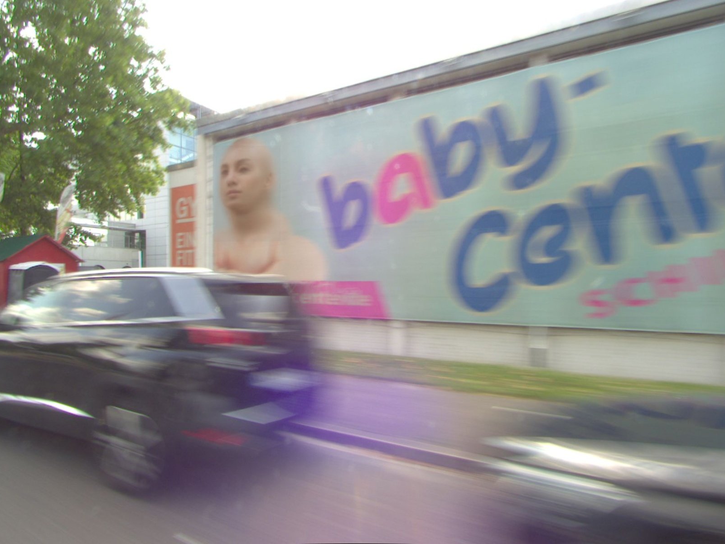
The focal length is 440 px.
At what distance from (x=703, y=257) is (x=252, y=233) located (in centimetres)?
1234

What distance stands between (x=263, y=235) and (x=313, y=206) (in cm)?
223

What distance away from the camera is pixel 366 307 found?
13.0m

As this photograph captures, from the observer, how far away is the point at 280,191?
14.7 m

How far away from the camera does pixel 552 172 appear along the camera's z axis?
10468 millimetres

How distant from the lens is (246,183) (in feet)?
50.7

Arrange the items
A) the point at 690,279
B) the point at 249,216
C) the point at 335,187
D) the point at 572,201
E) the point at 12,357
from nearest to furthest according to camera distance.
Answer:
the point at 12,357 → the point at 690,279 → the point at 572,201 → the point at 335,187 → the point at 249,216

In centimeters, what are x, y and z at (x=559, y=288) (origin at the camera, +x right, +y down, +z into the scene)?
(454, 37, 1035)

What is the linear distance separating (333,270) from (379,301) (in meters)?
1.84

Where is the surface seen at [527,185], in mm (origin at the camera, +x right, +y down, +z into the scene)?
(3933, -1981, 10745)

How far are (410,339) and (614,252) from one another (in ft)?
17.9

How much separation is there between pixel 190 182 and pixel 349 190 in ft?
32.5

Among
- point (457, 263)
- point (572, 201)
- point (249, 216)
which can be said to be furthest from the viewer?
point (249, 216)

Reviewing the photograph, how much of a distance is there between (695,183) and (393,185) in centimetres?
681

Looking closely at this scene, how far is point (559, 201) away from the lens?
10.4 metres

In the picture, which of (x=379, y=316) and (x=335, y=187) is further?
(x=335, y=187)

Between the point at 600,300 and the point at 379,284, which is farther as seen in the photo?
the point at 379,284

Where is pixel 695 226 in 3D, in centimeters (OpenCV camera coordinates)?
(673, -88, 914)

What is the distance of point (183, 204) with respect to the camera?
65.7 feet

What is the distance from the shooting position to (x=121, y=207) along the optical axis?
1034 inches

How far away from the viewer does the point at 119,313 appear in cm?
350

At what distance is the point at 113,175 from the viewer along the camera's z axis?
21.5 m

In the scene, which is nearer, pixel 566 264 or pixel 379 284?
pixel 566 264
